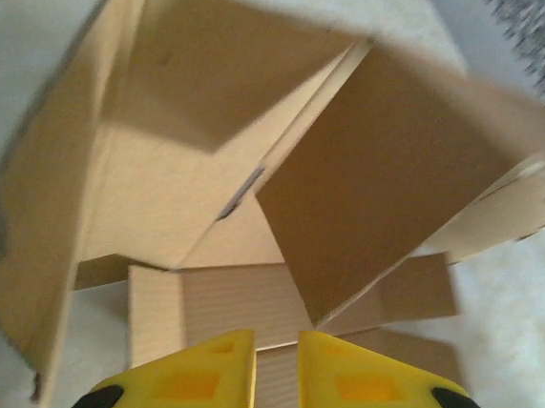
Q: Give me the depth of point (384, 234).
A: 9.2cm
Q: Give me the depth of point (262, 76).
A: 9.2cm
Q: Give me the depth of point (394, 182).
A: 8.8cm
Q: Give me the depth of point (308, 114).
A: 10.9cm
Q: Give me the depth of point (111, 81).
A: 8.2cm
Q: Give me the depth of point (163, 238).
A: 16.0cm
